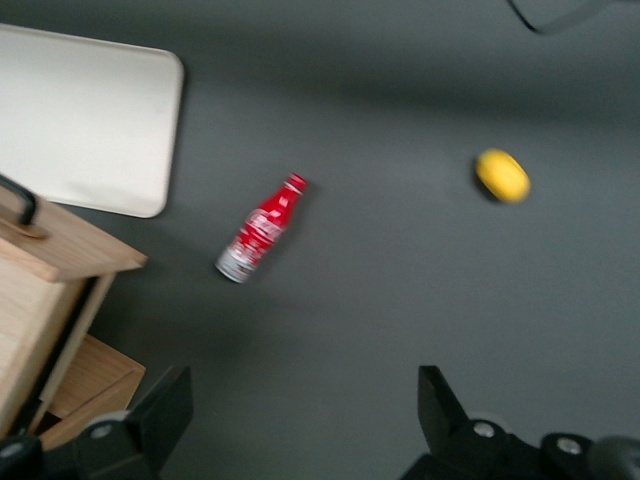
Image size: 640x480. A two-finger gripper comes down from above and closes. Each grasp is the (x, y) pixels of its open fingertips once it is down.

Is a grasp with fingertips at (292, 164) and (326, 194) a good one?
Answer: No

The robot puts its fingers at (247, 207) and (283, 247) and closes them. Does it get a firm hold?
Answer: Yes

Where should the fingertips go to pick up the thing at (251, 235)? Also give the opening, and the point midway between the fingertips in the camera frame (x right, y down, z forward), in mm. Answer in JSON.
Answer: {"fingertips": [[247, 213], [283, 241]], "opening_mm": 73, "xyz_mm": [-94, -21, 617]}

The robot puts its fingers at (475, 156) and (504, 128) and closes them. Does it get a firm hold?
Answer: No

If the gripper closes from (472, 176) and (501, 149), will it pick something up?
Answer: Yes

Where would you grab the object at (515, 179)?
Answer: [[479, 192], [519, 162]]

